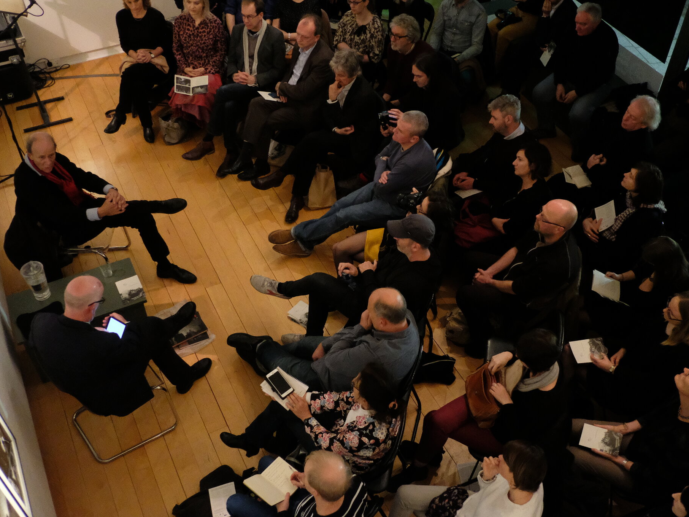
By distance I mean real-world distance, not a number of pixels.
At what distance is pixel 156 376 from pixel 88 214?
4.32ft

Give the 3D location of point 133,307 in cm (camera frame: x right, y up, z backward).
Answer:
(-143, -33, -436)

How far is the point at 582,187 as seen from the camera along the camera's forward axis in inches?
201

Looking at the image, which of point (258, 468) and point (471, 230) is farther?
point (471, 230)

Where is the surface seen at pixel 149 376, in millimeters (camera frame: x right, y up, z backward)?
(-1378, -835, -4543)

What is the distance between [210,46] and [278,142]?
1.13 metres

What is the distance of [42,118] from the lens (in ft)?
22.1

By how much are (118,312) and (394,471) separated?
82.9 inches

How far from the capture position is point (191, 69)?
6278 mm

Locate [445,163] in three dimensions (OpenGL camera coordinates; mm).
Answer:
(800, 758, -4961)

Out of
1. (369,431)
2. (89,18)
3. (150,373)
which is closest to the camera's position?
(369,431)

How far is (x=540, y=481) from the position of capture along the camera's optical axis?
110 inches

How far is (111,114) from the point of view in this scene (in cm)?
680

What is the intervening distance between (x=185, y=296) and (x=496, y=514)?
10.1 feet

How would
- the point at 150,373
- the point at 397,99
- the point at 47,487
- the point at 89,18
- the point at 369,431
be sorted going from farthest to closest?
the point at 89,18, the point at 397,99, the point at 150,373, the point at 47,487, the point at 369,431

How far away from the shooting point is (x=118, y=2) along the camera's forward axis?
740 centimetres

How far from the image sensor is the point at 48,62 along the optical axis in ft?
24.3

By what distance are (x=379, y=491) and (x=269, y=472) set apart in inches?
24.9

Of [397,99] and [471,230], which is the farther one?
[397,99]

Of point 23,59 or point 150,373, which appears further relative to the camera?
point 23,59

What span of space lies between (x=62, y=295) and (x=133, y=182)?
6.34 ft

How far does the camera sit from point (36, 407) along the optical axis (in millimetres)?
4342

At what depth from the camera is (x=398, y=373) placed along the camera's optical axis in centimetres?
356
